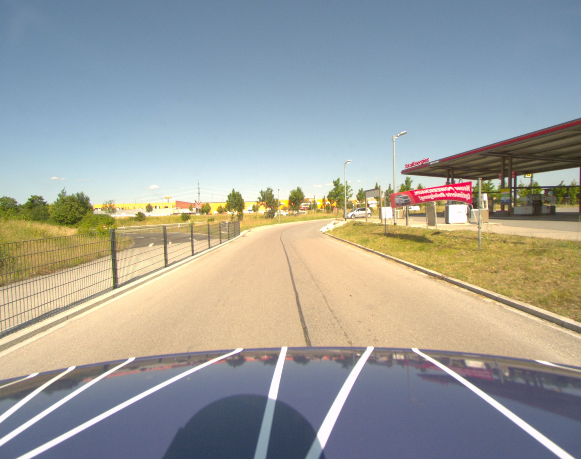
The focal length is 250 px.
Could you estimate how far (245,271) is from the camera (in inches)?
318

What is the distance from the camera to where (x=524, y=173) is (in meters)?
31.2

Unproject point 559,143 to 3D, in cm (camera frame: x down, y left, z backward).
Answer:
(-672, -2086, -2005)

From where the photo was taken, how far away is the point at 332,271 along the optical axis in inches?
305

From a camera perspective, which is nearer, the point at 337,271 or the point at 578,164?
the point at 337,271

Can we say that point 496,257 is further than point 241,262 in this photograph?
No

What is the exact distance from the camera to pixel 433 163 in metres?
29.1

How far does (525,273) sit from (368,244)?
702 cm

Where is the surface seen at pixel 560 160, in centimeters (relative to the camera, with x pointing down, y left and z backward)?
(-636, -2477, -2374)

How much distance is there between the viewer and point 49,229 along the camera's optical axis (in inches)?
891

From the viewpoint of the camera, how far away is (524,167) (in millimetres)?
28952

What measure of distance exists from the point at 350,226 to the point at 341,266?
1168cm

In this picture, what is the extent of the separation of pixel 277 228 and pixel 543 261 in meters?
23.6

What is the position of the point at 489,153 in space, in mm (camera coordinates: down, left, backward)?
(-6797, -17862, -23035)

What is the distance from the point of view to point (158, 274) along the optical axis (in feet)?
25.0

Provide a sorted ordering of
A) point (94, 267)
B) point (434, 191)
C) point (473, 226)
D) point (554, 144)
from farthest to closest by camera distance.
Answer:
point (554, 144) > point (473, 226) > point (94, 267) > point (434, 191)

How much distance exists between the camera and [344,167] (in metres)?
21.7

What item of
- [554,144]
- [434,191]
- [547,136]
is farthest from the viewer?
[554,144]

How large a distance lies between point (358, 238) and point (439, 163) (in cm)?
1975

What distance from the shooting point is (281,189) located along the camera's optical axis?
37127mm

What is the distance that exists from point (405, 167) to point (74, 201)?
92.5 m

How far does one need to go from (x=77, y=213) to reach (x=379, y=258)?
3724 inches
